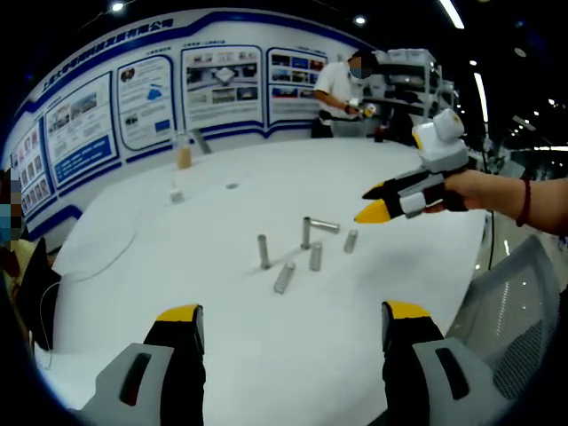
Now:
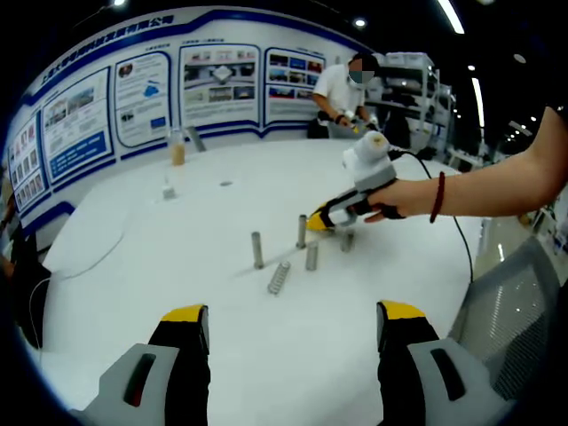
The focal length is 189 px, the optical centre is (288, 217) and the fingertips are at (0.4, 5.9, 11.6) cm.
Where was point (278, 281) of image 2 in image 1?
[284, 281]
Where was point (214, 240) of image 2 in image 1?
[221, 242]
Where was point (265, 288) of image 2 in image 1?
[271, 288]
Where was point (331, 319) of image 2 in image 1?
[335, 318]
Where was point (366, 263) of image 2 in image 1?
[369, 263]
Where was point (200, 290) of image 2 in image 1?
[206, 291]
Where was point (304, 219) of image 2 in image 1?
[308, 221]
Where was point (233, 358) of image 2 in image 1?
[237, 356]
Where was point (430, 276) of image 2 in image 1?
[434, 275]
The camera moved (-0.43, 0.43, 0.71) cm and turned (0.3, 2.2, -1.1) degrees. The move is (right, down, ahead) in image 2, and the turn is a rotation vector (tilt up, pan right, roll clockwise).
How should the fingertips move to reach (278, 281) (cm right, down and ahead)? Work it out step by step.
In image 1: (284, 281)
Lens distortion: small
With the camera's turn undone = (284, 281) rotated by (-0.3, -2.2, 1.1) degrees = (275, 282)
Disparity in x = 275 − 278 = -3 px, too small to triangulate
Depth by eye ≈ 24.0 cm
Right of the camera ≈ -1.4 cm
Down from the camera ≈ 8.4 cm
From the fingertips = (right, down, depth) − fingertips = (-1.4, 8.4, 24.0) − (0.4, 5.9, 11.6) = (-1.8, 2.5, 12.4) cm
If I closed now, would that point be between the fingertips? no
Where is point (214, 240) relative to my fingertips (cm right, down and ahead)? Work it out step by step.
In image 1: (221, 242)
Lens distortion: small
With the camera's turn undone = (221, 242) rotated by (-0.3, -2.2, 1.1) degrees = (212, 242)
Disparity in x = 212 − 214 = -2 px, too small to triangulate
Depth by eye ≈ 31.3 cm
Right of the camera ≈ -13.2 cm
Down from the camera ≈ 4.0 cm
From the fingertips = (right, down, depth) − fingertips = (-13.2, 4.0, 31.3) − (0.4, 5.9, 11.6) = (-13.6, -1.9, 19.7) cm
If I closed now, would that point be between the fingertips? no
